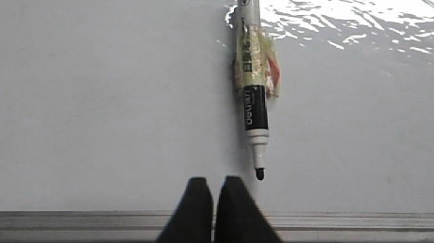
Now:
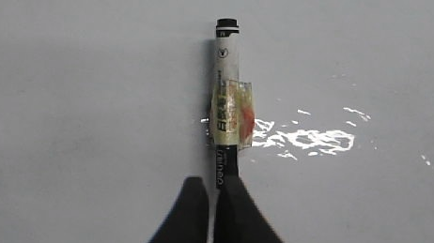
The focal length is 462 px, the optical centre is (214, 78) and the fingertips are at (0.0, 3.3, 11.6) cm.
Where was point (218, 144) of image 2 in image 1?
[245, 85]
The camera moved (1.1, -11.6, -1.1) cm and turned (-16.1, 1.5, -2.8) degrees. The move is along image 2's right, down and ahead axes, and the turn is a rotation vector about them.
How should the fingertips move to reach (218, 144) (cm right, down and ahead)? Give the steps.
Match in image 1: (245, 85)
Lens distortion: small
With the camera's turn undone = (245, 85) rotated by (16.1, -1.5, 2.8) degrees = (237, -46)
Shift in y = -46 - 144 = -190 px
Pixels from centre = -46 - 78 = -124 px
Depth = (focal length * move down - pixels from centre * move ahead) / shift = (462 * (-11.6) - (-124) * (-1.1)) / (-190) = (-5359.2 - 136.4) / (-190) = -5495.6 / (-190) = 28.9 cm
Right of the camera = (x - centre x) * depth / focal length = (218 - 214) * 28.9 / 462 = 0.3 cm
Down from the camera = (y - centre y) * depth / focal length = (144 - 78) * 28.9 / 462 = 4.1 cm
From the fingertips = (right, down, depth) - fingertips = (0.3, 4.1, 28.9) - (0.0, 3.3, 11.6) = (0.3, 0.8, 17.3) cm
Between the fingers? no
